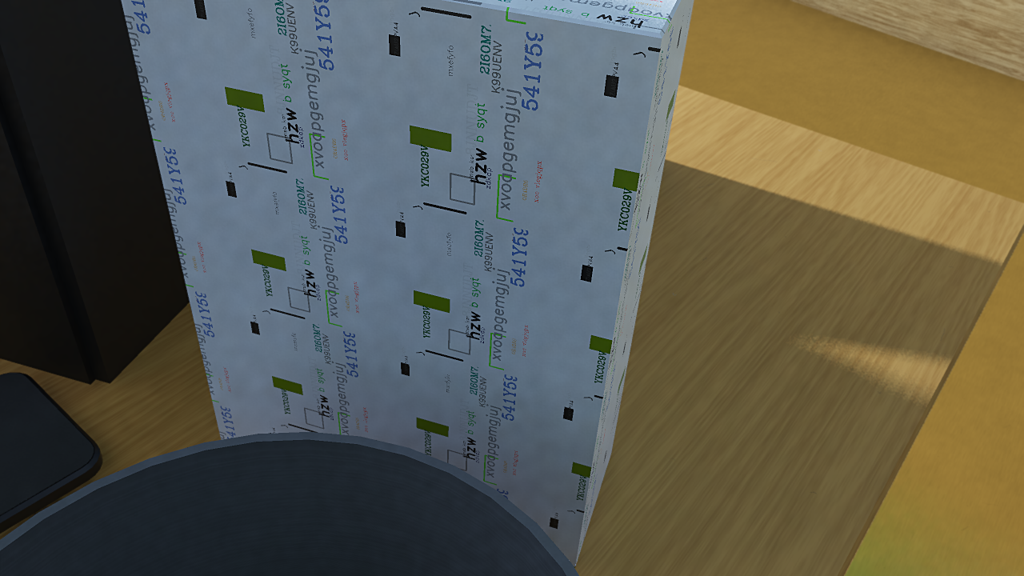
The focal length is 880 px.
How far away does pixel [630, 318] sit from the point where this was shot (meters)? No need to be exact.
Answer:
0.3 metres
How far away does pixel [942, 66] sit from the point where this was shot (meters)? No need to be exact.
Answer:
2.8 metres
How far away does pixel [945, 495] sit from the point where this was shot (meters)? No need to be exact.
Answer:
1.4 metres
